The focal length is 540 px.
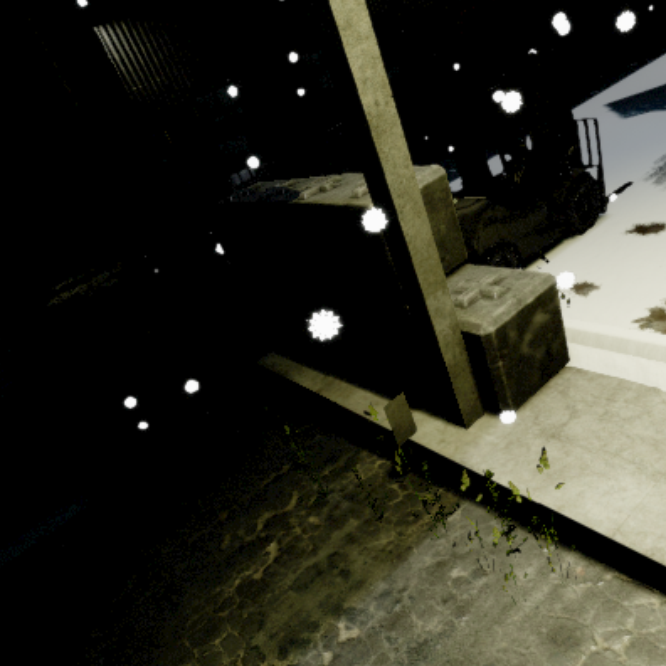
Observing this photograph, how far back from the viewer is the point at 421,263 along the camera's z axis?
410 cm

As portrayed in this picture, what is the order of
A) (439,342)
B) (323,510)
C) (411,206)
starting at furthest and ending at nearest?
(323,510) → (439,342) → (411,206)

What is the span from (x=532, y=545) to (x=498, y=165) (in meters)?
9.46

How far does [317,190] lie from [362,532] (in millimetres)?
3557

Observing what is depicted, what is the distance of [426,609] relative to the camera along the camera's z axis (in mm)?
3742

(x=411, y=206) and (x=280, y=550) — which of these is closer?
(x=411, y=206)

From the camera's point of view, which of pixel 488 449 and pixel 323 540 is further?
pixel 323 540

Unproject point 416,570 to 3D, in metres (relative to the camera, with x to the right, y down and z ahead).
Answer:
(0.68, 1.91, 4.10)

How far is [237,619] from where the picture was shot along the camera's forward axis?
14.6 feet

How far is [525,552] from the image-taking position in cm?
381

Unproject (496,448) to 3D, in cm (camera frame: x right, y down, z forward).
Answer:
(140, 98, 436)

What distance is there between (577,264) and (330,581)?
462cm

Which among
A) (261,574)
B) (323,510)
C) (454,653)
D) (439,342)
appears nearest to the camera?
(454,653)

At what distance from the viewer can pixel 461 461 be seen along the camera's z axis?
4.39 meters

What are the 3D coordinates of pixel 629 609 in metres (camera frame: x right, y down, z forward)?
(1.88, 1.75, 3.10)

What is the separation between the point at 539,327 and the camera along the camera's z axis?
4.58 metres

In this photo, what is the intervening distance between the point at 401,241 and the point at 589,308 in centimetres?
261

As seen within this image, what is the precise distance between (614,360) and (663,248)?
223 cm

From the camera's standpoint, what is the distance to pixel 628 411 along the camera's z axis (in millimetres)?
4150

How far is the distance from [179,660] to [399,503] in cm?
227

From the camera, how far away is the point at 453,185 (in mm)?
11451

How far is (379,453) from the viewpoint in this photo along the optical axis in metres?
5.24

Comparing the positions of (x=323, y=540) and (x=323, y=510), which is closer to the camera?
(x=323, y=540)
